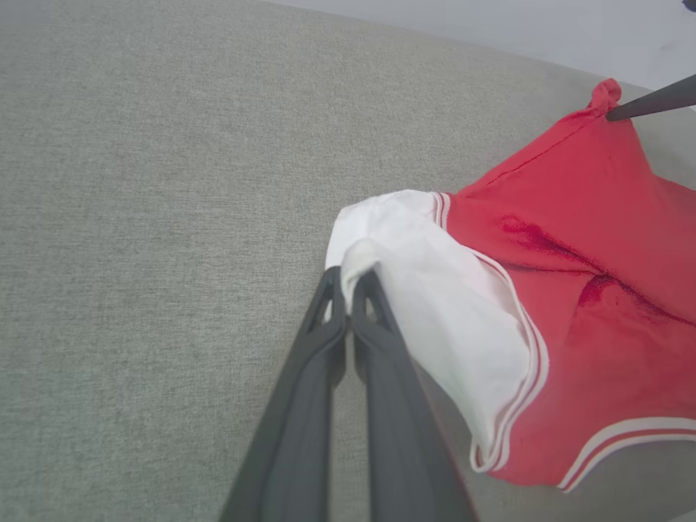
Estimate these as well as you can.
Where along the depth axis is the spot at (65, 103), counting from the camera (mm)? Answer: That's 234 mm.
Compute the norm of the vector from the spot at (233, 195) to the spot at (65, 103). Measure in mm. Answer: Looks like 131 mm.
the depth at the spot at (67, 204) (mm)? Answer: 201 mm or so.
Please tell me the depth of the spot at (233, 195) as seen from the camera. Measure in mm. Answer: The spot at (233, 195) sits about 226 mm away.
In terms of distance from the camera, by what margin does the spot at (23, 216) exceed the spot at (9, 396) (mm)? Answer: About 33 mm further away.
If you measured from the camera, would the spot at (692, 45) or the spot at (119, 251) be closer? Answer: Looks like the spot at (119, 251).
